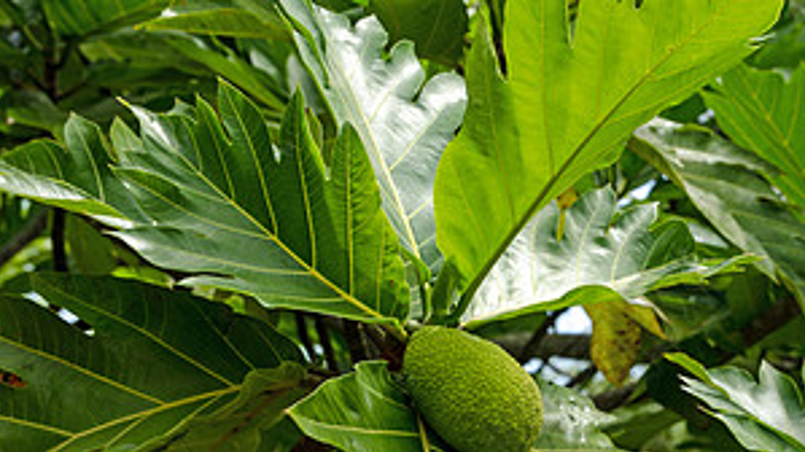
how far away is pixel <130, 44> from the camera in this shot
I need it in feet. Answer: 6.8
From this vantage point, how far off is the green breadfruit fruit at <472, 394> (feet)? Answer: 4.7
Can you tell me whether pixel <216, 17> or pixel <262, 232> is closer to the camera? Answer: pixel <262, 232>
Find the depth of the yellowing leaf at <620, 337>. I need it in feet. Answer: 6.2
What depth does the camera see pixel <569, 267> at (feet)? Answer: 5.3
